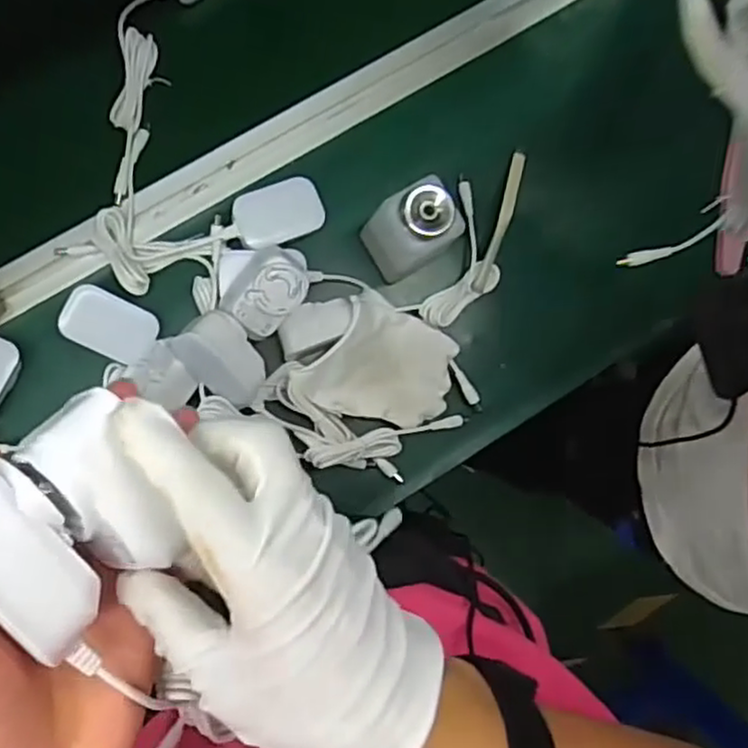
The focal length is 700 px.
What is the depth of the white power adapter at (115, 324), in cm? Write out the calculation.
Edge pixels: (65, 303), (153, 345)
Actual size: about 7.7 cm
Size in the image = sqrt((153 - 65)^2 + (345 - 303)^2) = 98 px
Depth = focal length * actual size / size in the image = 700 * 7.7 / 98 = 55.0 cm
